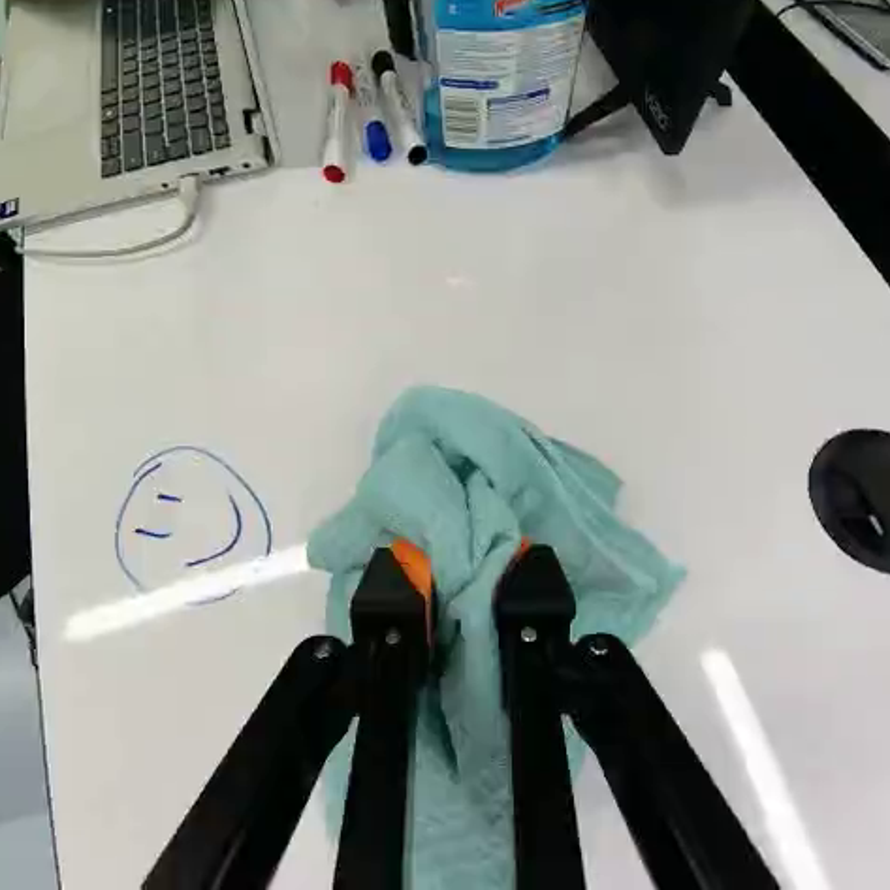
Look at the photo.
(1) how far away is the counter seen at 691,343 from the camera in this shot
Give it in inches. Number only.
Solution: 11.9
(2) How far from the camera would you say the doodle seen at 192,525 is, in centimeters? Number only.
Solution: 26.7
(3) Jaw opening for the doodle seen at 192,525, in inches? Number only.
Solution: 3.2
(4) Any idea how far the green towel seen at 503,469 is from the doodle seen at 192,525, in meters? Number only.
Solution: 0.209
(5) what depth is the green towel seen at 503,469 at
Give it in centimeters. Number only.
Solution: 15.6
